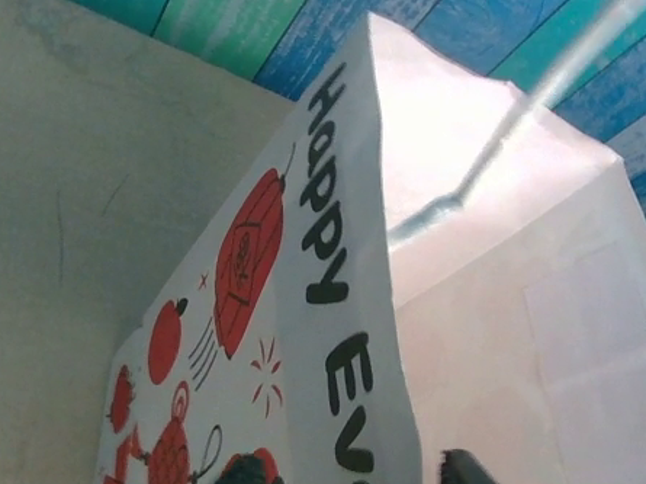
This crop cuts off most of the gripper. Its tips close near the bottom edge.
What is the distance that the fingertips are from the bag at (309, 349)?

4.4 centimetres.

